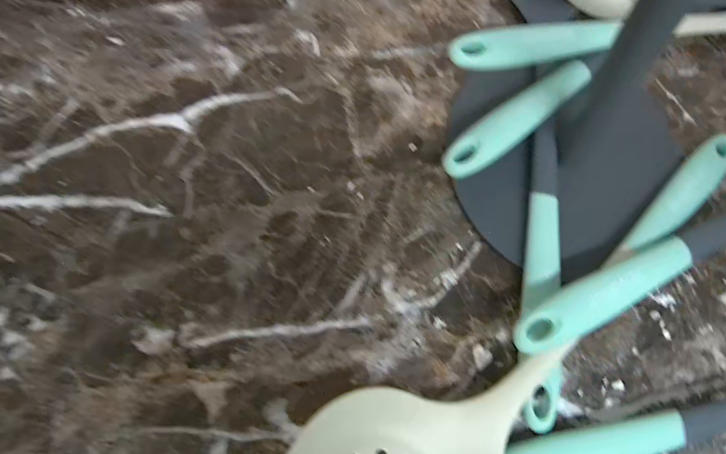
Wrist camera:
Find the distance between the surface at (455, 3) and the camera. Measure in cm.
Around 32.8 cm
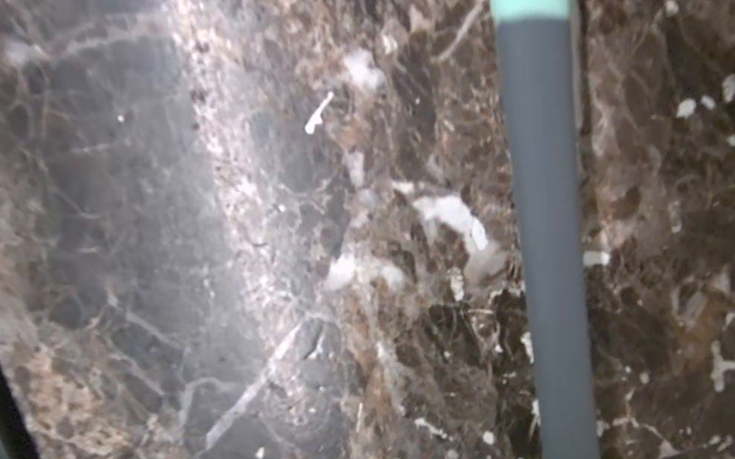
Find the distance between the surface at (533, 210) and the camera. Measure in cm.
Around 9.8 cm
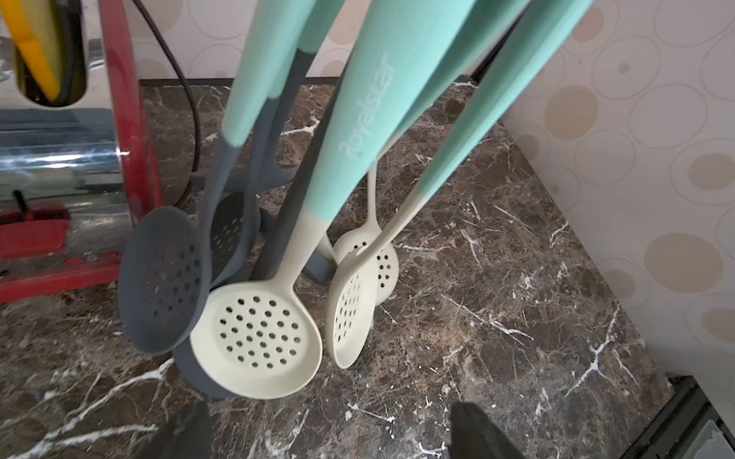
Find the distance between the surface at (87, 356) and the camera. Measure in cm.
Around 31.3 cm
